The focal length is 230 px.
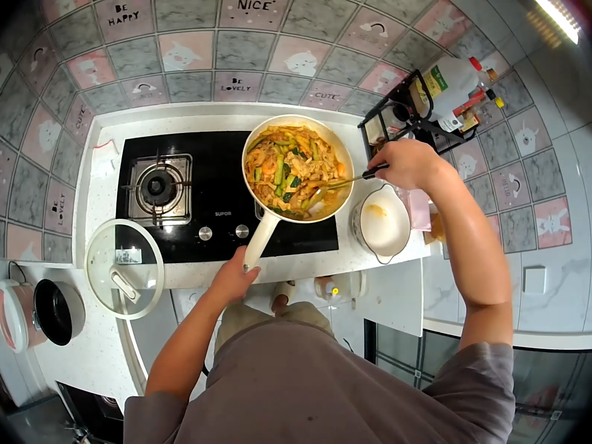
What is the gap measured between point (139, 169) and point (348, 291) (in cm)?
121.6

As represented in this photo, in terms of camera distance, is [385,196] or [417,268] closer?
[385,196]

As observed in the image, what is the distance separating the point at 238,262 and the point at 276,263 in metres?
0.21

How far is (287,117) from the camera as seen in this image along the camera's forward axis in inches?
23.03

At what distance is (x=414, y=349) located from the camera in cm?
149.2

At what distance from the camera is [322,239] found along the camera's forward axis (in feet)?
6.01

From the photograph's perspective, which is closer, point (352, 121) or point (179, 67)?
point (179, 67)

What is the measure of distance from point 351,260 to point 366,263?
0.06 metres

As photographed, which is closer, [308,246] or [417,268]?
[417,268]

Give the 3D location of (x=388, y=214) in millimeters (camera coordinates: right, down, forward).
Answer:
(341, -29, 788)

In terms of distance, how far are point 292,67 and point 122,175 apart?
0.63 metres

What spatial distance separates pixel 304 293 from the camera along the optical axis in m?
1.53

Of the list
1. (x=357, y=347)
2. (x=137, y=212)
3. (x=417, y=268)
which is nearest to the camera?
(x=137, y=212)

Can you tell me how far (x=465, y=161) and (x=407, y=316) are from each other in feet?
2.54

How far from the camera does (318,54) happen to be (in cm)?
48.5

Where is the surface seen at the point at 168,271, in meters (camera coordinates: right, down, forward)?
(-0.367, 0.145, 0.573)

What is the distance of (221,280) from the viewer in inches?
16.72

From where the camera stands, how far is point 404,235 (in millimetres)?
755

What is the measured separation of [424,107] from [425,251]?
2.029 ft

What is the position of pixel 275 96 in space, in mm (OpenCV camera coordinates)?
(-66, -413, 664)

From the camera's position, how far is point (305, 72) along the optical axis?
0.56 metres

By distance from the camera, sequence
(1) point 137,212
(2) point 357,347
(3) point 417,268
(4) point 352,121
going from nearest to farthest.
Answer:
(1) point 137,212 < (4) point 352,121 < (3) point 417,268 < (2) point 357,347

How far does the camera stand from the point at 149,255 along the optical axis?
21.63 inches
